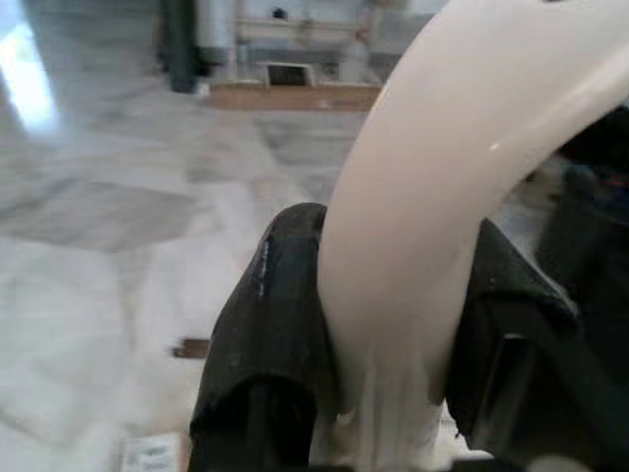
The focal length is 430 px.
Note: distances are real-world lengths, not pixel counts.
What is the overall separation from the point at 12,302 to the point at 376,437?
3.793 feet

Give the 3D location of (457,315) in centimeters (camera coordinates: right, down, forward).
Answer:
(2.2, 1.2, 6.5)

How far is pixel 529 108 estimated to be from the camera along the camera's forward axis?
69 millimetres

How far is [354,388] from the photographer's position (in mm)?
65

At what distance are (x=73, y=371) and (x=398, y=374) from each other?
993mm

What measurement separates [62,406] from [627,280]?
1188 mm

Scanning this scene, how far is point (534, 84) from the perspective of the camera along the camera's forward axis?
0.225 feet

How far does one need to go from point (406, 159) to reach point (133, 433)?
0.90m

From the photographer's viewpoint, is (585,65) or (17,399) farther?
(17,399)

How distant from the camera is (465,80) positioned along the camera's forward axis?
0.07 m

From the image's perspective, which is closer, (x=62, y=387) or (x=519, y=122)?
(x=519, y=122)

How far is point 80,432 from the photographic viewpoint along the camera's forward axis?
815 millimetres

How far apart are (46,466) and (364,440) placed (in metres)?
0.94

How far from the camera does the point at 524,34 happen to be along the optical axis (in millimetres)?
68

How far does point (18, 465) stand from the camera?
0.78 m

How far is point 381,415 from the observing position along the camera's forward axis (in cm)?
6.6

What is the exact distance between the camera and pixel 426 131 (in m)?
0.08

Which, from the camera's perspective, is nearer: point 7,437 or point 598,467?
point 598,467

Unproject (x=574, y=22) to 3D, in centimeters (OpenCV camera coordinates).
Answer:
(3.9, -3.2, 6.3)

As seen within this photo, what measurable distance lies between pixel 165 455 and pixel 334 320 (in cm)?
82.0

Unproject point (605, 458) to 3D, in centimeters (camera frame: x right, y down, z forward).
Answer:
(4.6, 3.5, 6.7)
